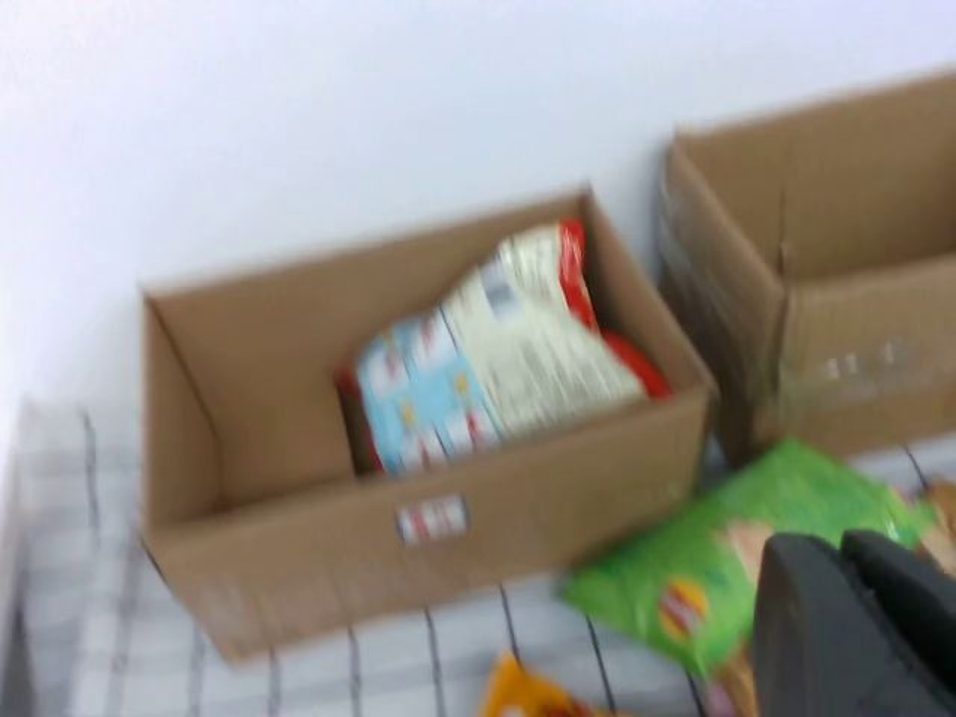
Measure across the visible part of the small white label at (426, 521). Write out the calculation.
Real size ~ 3.9 cm
Edge pixels: (398, 528), (467, 512)
Apparent size = sqrt((467 - 398)**2 + (528 - 512)**2) = 71 px
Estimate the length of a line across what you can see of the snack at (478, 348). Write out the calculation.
Real size ~ 17.3 cm
Edge pixels: (356, 386), (593, 313)
Apparent size = sqrt((593 - 356)**2 + (386 - 313)**2) = 248 px
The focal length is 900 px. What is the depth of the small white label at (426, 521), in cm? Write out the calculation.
Distance = focal length * real size / apparent size = 900 * 3.9 / 71 = 49.4 cm
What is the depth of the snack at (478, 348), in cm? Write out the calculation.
Distance = focal length * real size / apparent size = 900 * 17.3 / 248 = 62.8 cm
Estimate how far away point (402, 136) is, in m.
0.58
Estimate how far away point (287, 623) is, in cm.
53.8
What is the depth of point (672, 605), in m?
0.48
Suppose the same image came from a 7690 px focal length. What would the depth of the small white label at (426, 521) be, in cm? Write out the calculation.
Distance = focal length * real size / apparent size = 7690 * 3.9 / 71 = 422.4 cm
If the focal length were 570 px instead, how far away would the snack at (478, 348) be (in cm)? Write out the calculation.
Distance = focal length * real size / apparent size = 570 * 17.3 / 248 = 39.8 cm
